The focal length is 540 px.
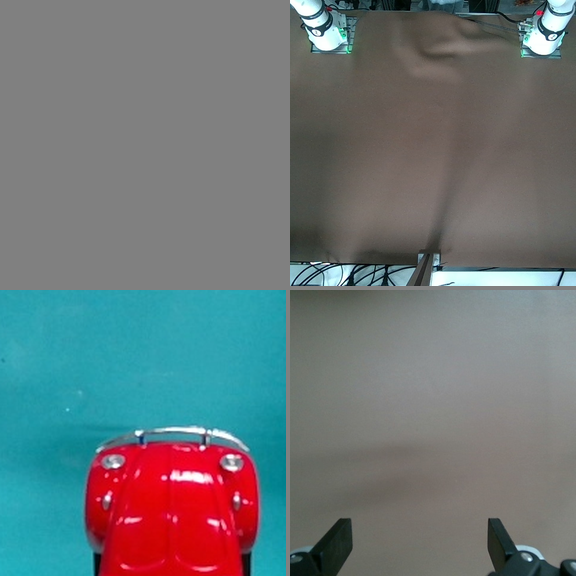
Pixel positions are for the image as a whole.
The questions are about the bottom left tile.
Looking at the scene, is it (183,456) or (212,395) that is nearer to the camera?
(183,456)

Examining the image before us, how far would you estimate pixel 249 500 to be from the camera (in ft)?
0.49

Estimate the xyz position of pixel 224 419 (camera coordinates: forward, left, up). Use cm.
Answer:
(20.4, -3.2, 0.5)

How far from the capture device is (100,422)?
7.92 inches

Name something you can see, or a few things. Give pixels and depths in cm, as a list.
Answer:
- red beetle toy (170, 573): 13.0 cm

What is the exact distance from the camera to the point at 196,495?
0.14 m

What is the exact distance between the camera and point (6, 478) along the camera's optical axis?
208 mm

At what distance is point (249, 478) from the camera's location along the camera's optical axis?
0.15m

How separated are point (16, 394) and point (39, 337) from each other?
0.073ft

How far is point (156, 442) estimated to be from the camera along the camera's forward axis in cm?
15.8

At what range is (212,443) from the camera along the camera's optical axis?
16.2 centimetres

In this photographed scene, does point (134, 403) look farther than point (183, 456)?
Yes

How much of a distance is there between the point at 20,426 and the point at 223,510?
92 mm

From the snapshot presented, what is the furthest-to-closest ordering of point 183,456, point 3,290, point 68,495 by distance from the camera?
1. point 68,495
2. point 3,290
3. point 183,456

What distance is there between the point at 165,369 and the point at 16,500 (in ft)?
0.25

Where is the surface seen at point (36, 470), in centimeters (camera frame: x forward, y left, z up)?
(20.7, 3.9, -1.4)

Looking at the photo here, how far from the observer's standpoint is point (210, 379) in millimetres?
199

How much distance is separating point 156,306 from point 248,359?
0.04 meters
